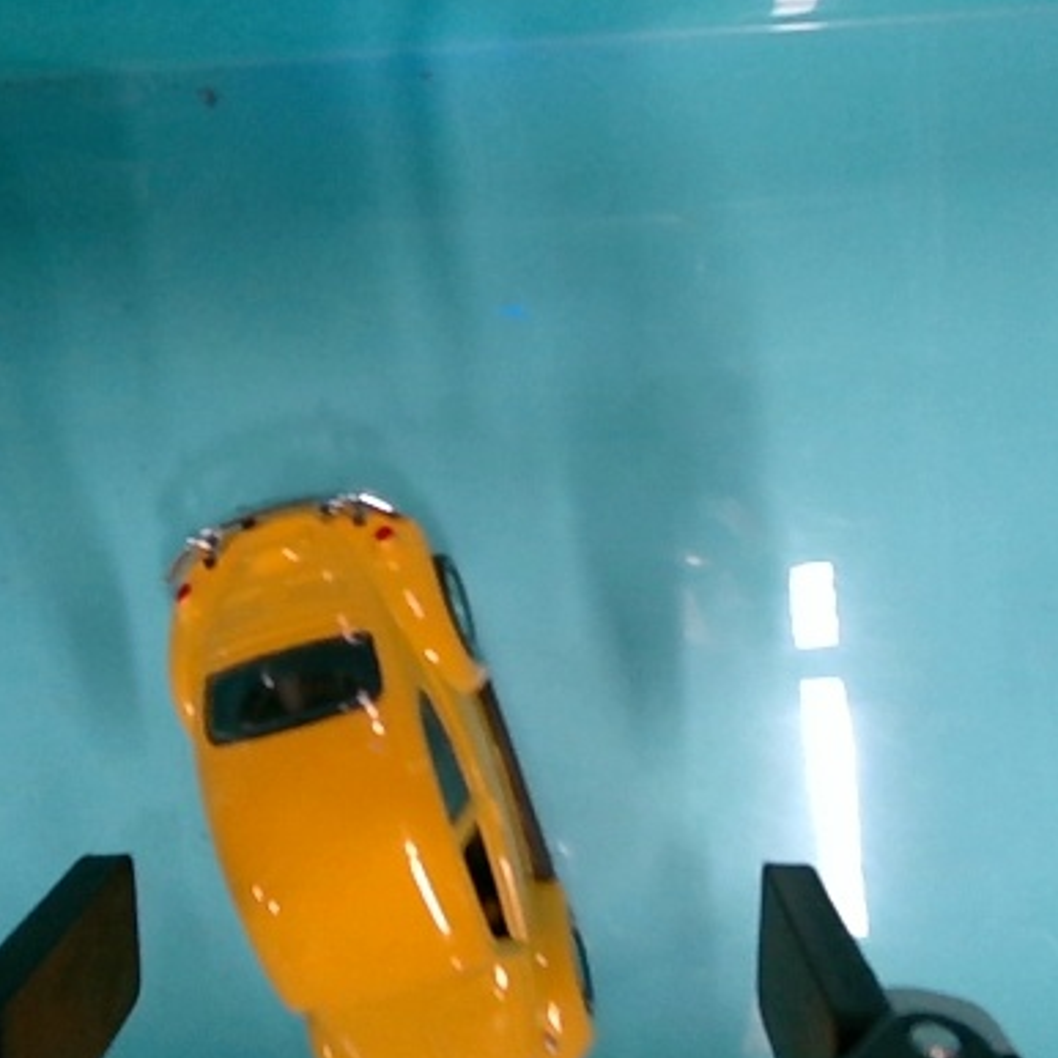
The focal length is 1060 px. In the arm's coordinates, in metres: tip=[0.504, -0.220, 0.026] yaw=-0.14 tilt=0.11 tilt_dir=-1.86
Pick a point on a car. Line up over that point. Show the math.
Car: pixel (371, 798)
Where the gripper would land: (457, 886)
Gap right in the picture ≈ -0.010 m
Gap up in the picture ≈ 0.025 m
Picture right, in the arm's axes = (cos(yaw), sin(yaw)) = (cos(-0.14), sin(-0.14)) = (0.990, -0.140)
Picture up, in the arm's axes = (-sin(yaw), cos(yaw)) = (0.140, 0.990)
Move = gap right · picture right + gap up · picture up = -0.010 · (0.990, -0.140) + 0.025 · (0.140, 0.990) = (-0.006, 0.026) m
Goal = tip + move = (0.504, -0.220) + (-0.006, 0.026) = (0.498, -0.194) m
Length of the move = √((-0.006)² + 0.026²) = 0.027 m
Already lined up (within 0.02 m)? 0.027 ≥ 0.02, so no
